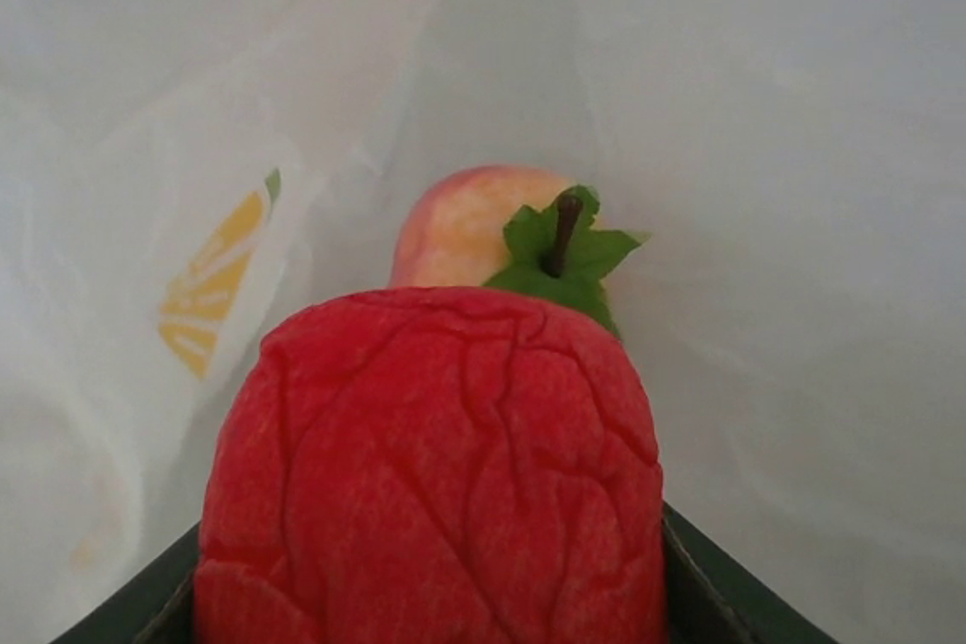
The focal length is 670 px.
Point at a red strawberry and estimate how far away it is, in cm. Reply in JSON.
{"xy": [431, 515], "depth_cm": 7.0}
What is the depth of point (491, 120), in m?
0.235
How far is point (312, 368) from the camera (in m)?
0.080
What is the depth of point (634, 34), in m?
0.220
